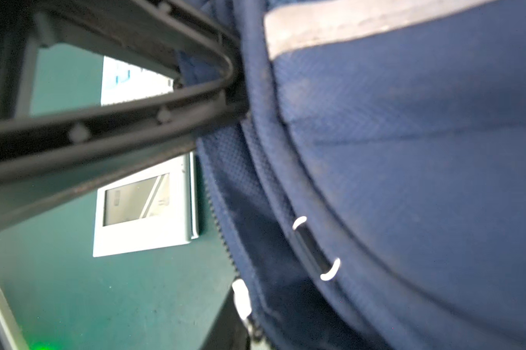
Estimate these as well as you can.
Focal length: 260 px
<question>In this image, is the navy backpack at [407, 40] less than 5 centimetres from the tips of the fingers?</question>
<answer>Nope</answer>
